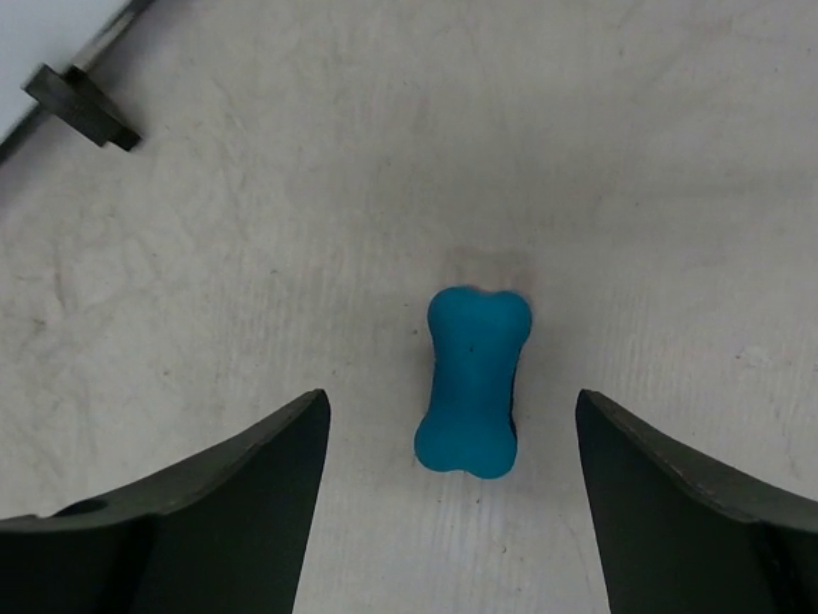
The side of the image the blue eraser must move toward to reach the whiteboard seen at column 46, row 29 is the left.
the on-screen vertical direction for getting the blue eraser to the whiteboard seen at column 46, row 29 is up
